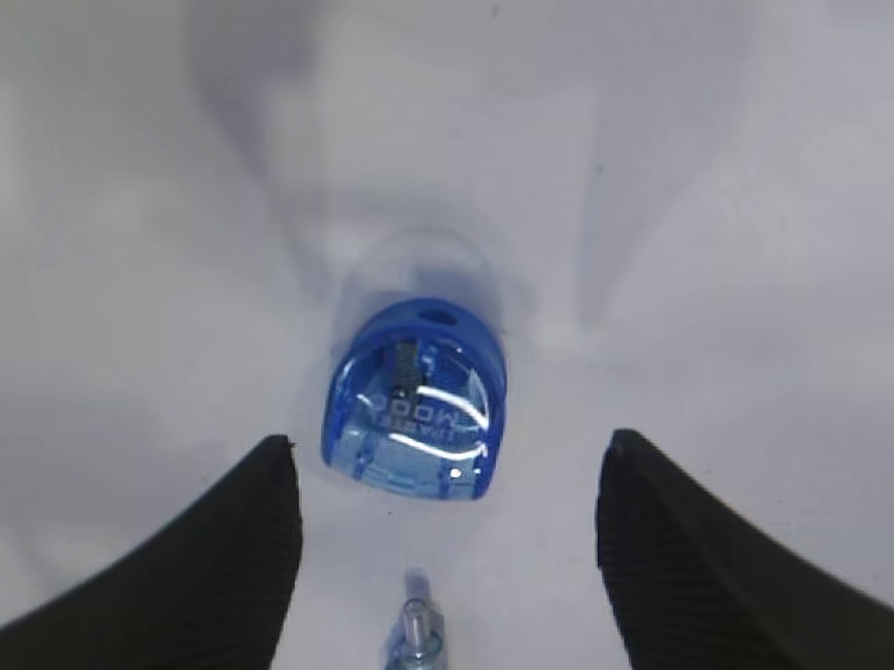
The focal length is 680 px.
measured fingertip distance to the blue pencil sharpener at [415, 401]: 0.6 inches
